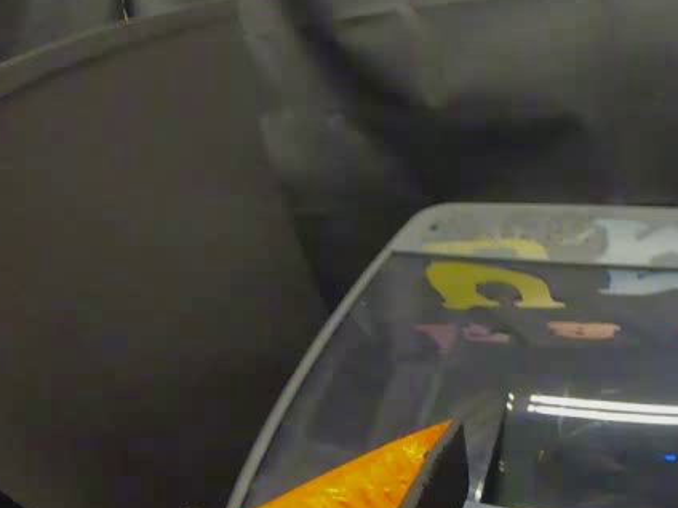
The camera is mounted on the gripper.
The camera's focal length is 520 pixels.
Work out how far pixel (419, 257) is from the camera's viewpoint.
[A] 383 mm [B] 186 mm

A

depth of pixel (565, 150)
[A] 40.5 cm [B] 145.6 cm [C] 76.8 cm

C

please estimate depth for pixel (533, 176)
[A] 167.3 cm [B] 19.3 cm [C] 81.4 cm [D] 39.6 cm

C

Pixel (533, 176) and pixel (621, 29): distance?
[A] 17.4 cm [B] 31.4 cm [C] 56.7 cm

B

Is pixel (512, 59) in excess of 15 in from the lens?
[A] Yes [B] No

A

